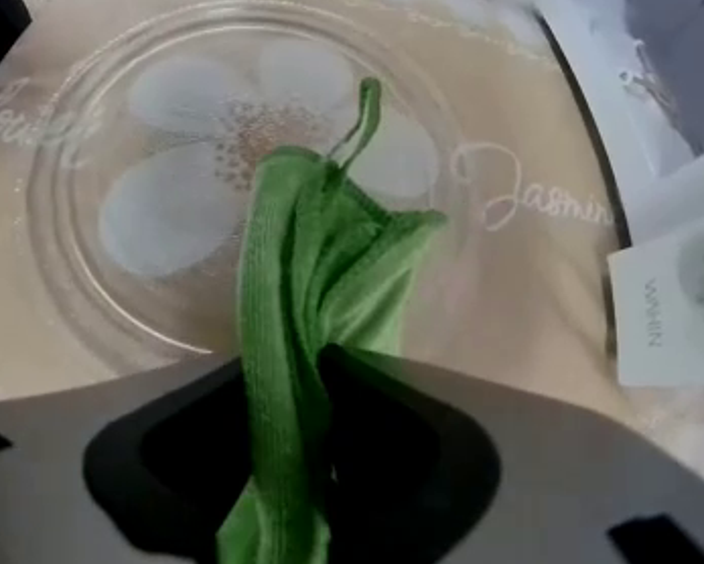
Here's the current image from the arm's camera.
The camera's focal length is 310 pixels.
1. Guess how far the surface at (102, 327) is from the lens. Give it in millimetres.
In camera coordinates, the surface at (102, 327) has a depth of 109 millimetres.
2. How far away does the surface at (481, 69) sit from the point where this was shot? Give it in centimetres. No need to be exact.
The surface at (481, 69) has a depth from the camera of 20 centimetres.
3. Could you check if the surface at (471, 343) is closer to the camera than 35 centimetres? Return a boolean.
true
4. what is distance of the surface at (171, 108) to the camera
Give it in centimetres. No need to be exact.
The surface at (171, 108) is at a depth of 13 centimetres.
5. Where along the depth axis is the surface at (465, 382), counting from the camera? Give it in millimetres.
In camera coordinates, the surface at (465, 382) has a depth of 89 millimetres.
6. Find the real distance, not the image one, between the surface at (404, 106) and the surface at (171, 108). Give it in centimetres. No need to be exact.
The estimated distance from the surface at (171, 108) to the surface at (404, 106) is 14 centimetres.
